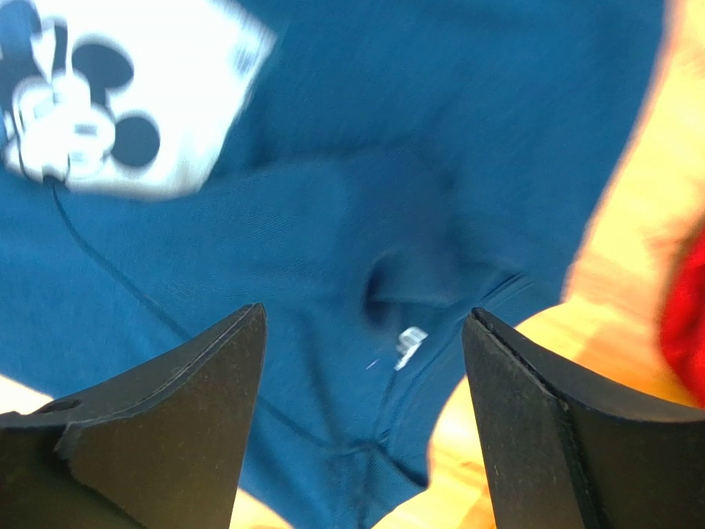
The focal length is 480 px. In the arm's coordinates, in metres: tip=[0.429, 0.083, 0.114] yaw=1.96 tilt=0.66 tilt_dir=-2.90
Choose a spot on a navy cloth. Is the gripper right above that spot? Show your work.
Navy cloth: at (388, 211)
Where the gripper would land: (344, 254)
Gap right in the image ≈ 0.023 m
Gap up in the image ≈ 0.022 m
Image right, in the arm's axes = (cos(yaw), sin(yaw)) = (cos(1.96), sin(1.96)) = (-0.379, 0.925)
Image up, in the arm's axes = (-sin(yaw), cos(yaw)) = (-0.925, -0.379)
Move = gap right × image right + gap up × image up = 0.023 × (-0.379, 0.925) + 0.022 × (-0.925, -0.379) = (-0.029, 0.013) m
New position = tip + move = (0.429, 0.083) + (-0.029, 0.013) = (0.400, 0.096) m
Distance to move = √((-0.029)² + 0.013²) = 0.032 m
Lined up (within 0.02 m)? 0.032 ≥ 0.02, so no
